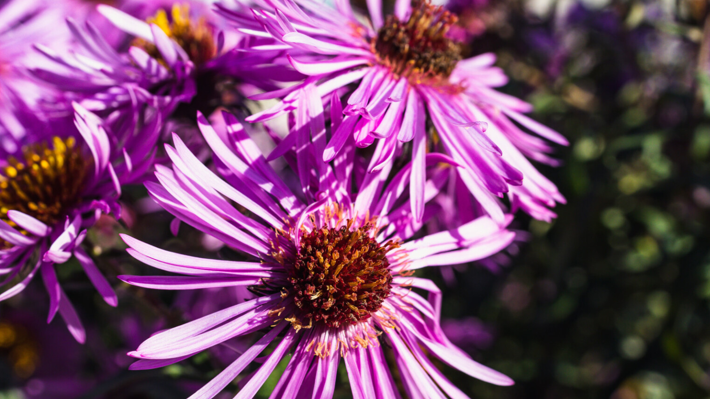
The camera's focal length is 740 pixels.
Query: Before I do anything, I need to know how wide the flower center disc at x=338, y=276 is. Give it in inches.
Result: 0.5 in
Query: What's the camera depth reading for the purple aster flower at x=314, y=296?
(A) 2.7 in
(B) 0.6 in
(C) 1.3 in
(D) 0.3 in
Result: (A)
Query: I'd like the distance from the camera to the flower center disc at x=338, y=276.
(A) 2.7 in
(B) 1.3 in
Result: (A)
